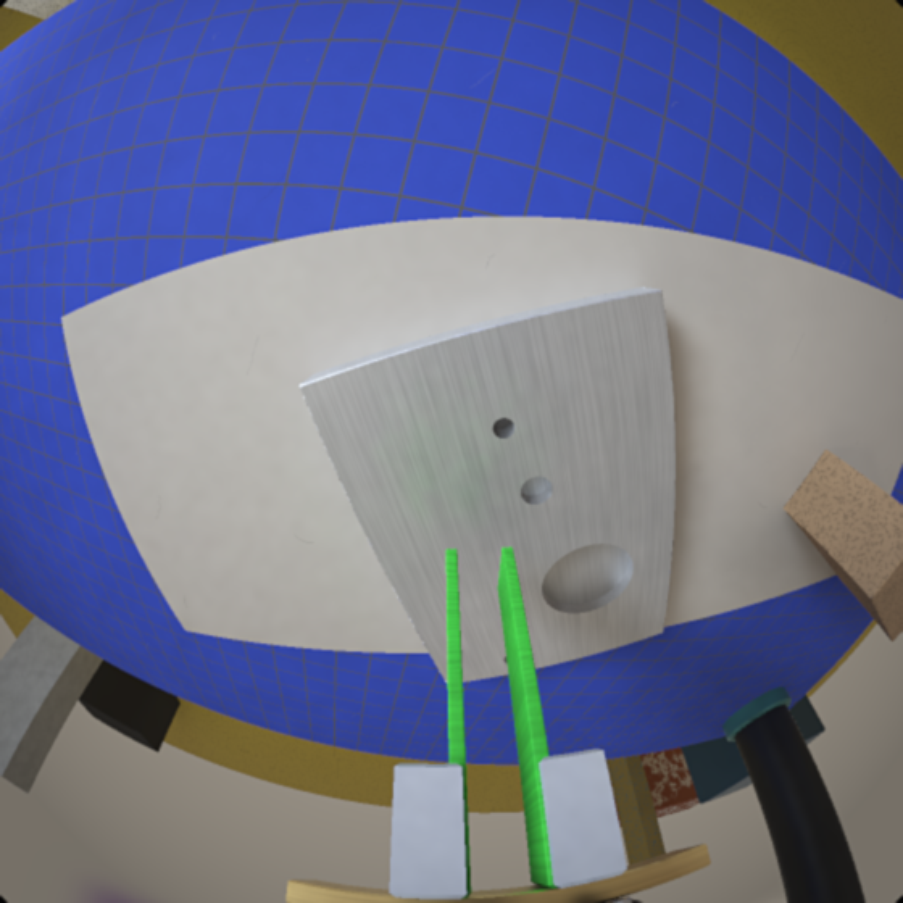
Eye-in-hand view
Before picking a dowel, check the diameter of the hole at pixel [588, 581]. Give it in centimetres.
4.3
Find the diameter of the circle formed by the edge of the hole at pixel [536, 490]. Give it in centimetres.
1.2
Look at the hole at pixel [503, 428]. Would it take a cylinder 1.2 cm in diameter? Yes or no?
no
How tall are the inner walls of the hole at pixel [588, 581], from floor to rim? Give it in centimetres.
0.6
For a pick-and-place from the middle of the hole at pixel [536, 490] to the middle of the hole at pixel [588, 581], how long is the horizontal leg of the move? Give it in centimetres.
5.6
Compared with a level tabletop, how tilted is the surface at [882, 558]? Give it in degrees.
90
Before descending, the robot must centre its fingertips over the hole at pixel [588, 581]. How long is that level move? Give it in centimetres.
6.0
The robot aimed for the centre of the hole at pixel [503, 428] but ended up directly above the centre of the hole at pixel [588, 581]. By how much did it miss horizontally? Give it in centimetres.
8.4
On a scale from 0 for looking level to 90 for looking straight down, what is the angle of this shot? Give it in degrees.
65
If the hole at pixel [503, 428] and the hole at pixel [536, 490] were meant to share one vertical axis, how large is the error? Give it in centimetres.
2.8
